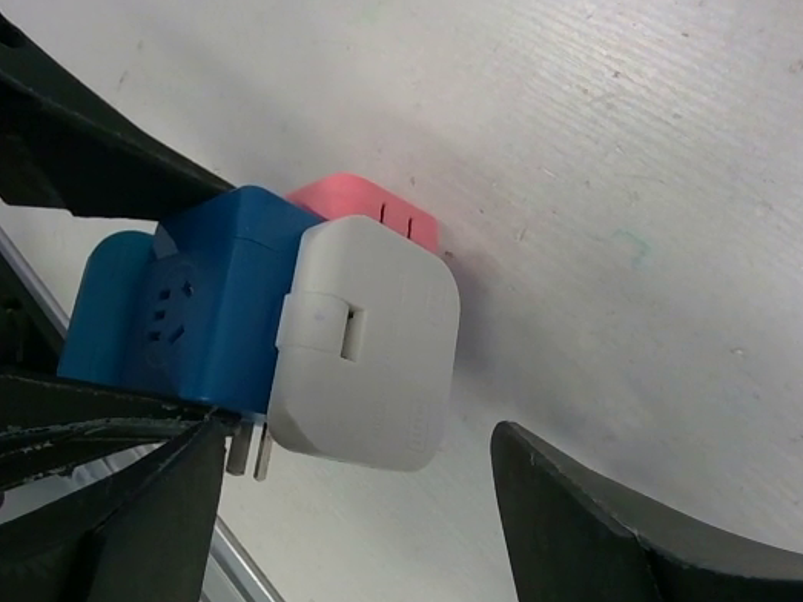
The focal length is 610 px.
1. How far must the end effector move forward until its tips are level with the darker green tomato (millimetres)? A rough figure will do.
darker green tomato not found
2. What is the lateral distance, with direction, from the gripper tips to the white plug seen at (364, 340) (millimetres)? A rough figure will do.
right by 2 millimeters
